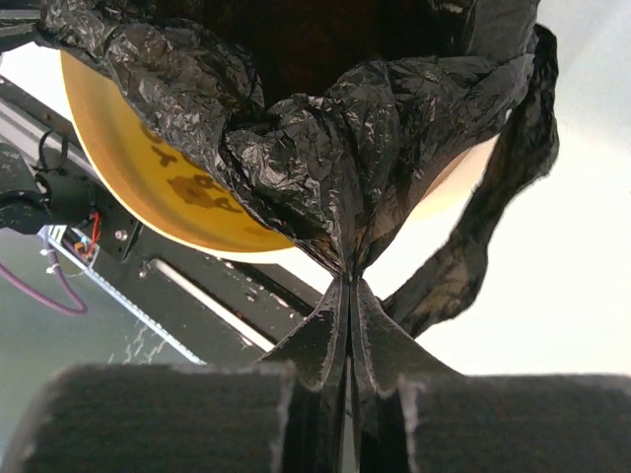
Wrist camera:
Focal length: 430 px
How far apart are the spot at x=393, y=207 and the spot at x=174, y=386 in real space, point to point? Use centimeters. -> 11.1
How far apart are the spot at x=620, y=317 and the spot at x=612, y=70 in real space, point to point? Use centimeters. -> 20.6
Is the spot at x=446, y=83 set back farther from the camera than the spot at x=174, y=386? -> Yes
